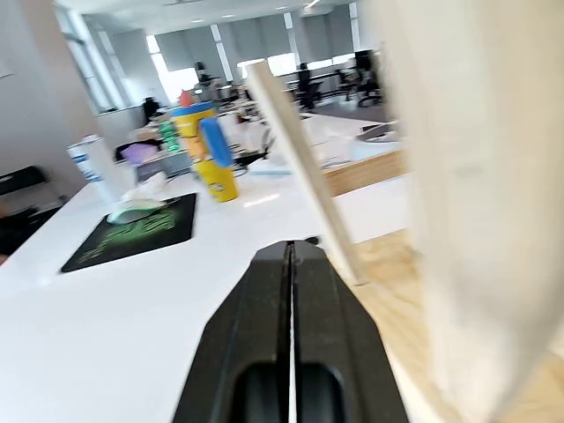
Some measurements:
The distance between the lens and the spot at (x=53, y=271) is 48.2 cm.
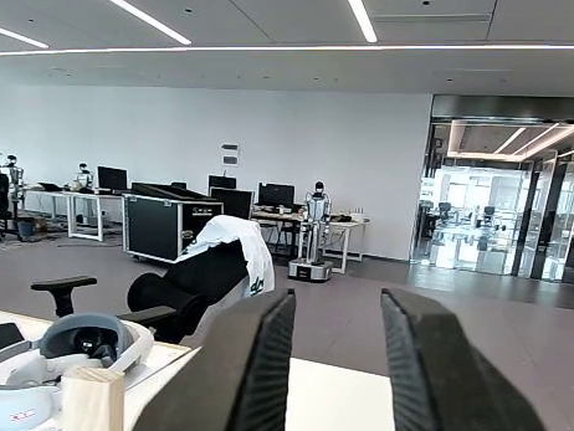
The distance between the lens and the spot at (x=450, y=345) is 6.1 cm.
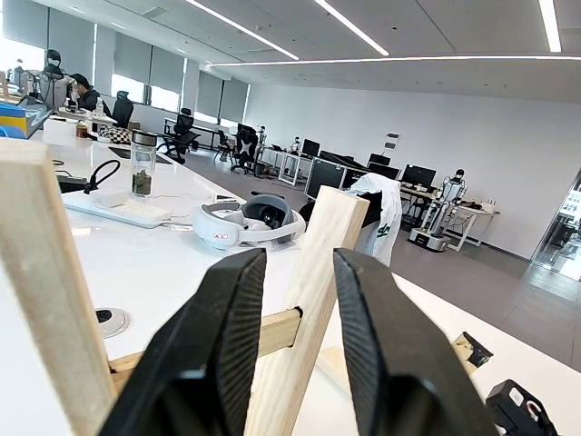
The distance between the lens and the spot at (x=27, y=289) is 8.5 cm.
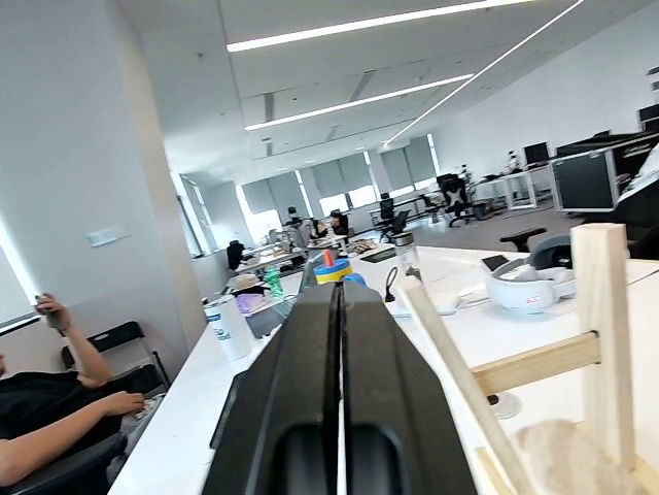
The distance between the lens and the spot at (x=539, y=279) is 58.7 cm.
